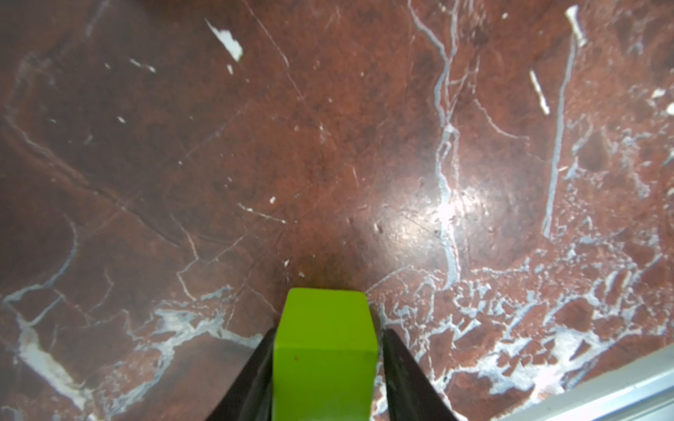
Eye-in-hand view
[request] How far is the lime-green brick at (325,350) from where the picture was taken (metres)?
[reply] Approximately 0.066 m.
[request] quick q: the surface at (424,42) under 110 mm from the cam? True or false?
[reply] True.
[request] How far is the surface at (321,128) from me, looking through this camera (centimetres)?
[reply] Approximately 8.3 cm.
